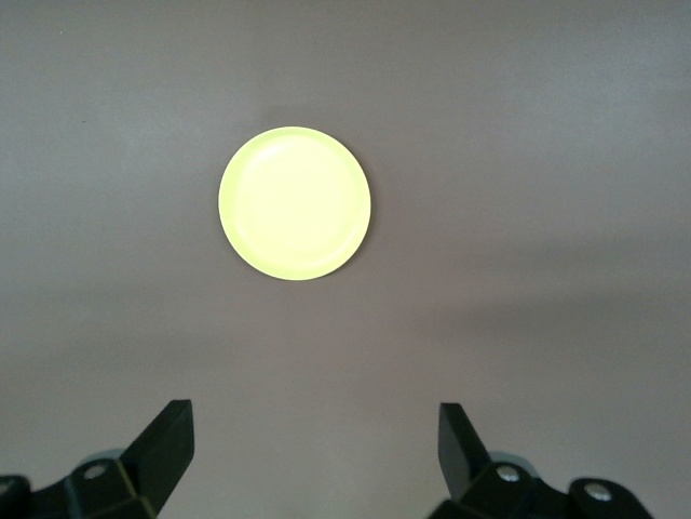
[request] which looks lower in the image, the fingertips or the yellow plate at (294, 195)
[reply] The fingertips
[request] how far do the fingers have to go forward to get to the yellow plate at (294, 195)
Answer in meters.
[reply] ~0.367 m
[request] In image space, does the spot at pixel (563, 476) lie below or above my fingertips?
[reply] Below
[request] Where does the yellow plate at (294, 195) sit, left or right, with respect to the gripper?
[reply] Left
